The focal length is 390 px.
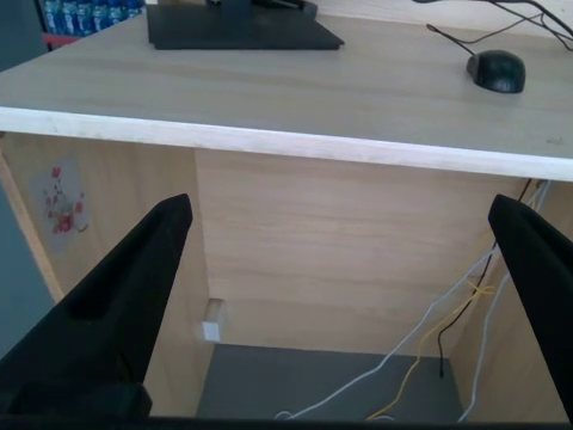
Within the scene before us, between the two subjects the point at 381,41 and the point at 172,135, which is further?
the point at 381,41

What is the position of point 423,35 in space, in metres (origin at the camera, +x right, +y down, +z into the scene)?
(0.185, -0.243, 0.524)

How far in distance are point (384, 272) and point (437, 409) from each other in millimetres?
414

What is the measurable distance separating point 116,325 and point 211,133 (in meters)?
0.23

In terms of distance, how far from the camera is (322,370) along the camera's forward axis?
1080 millimetres

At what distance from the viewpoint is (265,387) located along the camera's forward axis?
1.05 m

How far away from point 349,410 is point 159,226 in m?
1.05

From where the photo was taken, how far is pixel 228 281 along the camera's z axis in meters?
0.99

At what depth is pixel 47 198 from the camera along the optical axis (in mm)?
351

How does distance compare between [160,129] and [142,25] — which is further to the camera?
[142,25]

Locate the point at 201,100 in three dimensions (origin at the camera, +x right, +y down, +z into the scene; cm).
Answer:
(-6.9, -9.2, 32.4)

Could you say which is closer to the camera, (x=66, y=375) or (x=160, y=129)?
(x=66, y=375)

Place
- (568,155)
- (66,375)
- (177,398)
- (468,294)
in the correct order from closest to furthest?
(66,375)
(568,155)
(177,398)
(468,294)

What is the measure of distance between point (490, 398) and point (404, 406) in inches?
8.70

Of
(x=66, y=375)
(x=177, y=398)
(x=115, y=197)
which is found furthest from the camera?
(x=177, y=398)

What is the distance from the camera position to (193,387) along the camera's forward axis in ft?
3.04

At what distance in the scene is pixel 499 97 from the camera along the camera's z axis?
14.44 inches

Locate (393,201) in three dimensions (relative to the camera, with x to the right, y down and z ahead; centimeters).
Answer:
(22.4, -2.7, 81.8)

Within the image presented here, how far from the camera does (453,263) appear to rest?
909 millimetres

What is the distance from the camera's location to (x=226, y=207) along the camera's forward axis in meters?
0.85

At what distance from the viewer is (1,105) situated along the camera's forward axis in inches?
11.53

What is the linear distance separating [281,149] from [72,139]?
0.21 metres
